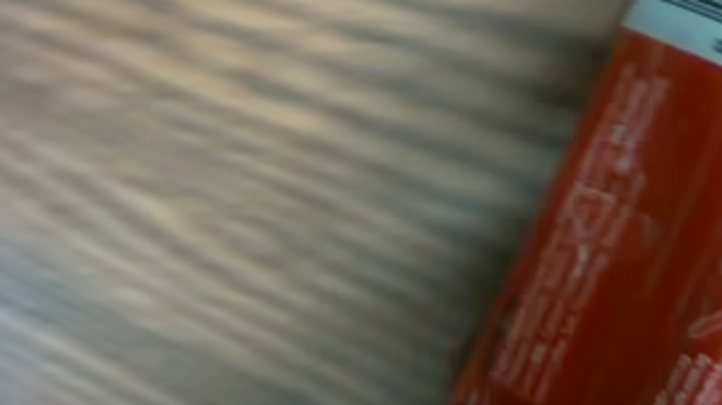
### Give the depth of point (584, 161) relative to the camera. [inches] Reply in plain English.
The distance from the camera to point (584, 161) is 3.4 inches.

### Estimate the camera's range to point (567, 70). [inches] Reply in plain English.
The scene depth at point (567, 70) is 3.7 inches.

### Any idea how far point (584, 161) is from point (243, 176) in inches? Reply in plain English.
Point (584, 161) and point (243, 176) are 2.0 inches apart.

